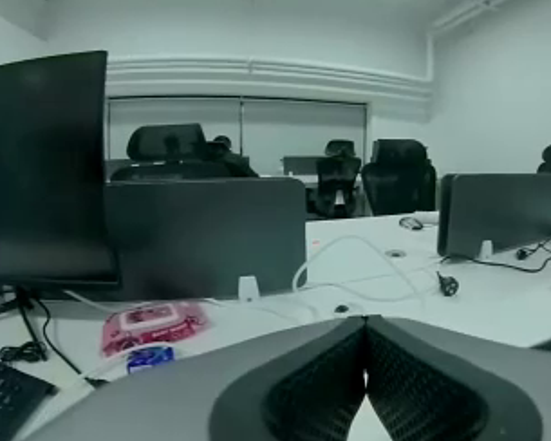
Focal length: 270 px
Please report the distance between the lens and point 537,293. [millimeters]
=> ~419 millimeters.
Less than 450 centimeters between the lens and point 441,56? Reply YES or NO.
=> YES.
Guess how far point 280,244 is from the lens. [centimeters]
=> ~57.6 centimeters.
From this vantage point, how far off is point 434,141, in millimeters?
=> ~3420 millimeters.
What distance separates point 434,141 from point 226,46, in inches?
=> ~124.1 inches.
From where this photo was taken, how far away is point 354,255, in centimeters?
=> ~79.6 centimeters.
